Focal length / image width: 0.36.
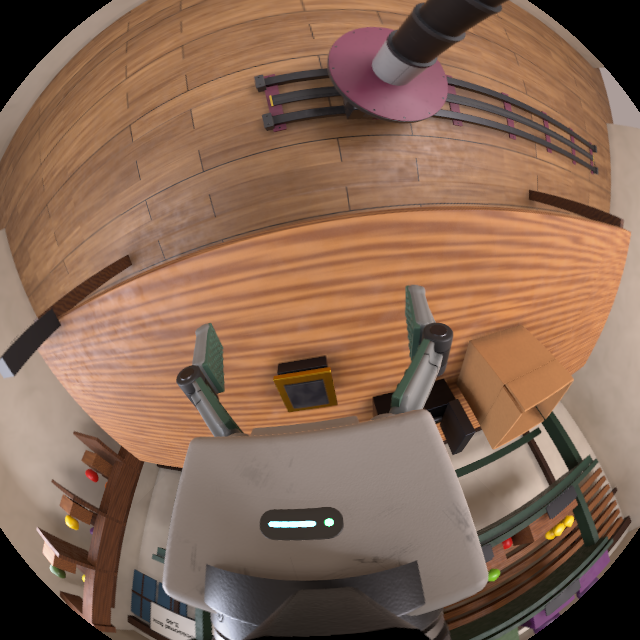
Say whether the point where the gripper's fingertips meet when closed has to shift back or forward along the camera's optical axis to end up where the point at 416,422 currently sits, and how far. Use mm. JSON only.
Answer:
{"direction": "back", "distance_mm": 104}

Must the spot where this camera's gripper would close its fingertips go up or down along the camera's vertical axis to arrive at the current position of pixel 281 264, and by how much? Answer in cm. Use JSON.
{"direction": "up", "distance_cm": 8.6}

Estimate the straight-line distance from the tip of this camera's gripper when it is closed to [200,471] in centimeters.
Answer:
12.0

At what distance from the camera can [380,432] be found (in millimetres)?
54

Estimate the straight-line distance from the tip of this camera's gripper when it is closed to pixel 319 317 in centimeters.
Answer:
24.8

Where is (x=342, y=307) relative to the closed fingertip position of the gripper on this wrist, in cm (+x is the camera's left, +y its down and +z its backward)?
(-4.7, -2.0, -24.0)

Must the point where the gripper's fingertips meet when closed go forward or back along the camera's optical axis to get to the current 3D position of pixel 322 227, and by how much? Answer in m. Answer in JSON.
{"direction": "forward", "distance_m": 0.165}

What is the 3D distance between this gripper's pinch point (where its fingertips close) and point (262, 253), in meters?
0.221

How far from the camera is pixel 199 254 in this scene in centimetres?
32.8

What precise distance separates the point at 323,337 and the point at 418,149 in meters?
1.044

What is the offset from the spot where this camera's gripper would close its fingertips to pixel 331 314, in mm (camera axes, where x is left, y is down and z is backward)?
(-28, -8, -247)

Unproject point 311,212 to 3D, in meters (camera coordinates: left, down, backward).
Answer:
(0.039, -0.496, -0.982)

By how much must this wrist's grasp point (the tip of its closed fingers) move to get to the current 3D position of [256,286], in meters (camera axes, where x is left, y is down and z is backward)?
(0.097, -0.054, -0.208)

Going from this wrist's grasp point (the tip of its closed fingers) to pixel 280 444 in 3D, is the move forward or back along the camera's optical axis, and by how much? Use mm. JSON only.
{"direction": "back", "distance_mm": 102}

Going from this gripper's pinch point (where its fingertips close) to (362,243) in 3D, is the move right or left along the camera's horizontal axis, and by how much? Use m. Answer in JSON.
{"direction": "right", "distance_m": 0.074}

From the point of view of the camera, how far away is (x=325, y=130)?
77.2cm

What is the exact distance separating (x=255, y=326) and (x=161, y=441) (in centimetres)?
73.4

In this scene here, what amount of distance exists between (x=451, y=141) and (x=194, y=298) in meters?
1.307

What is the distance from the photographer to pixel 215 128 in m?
0.711

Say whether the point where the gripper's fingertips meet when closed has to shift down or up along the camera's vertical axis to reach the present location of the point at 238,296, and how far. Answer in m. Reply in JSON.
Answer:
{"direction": "up", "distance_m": 0.039}
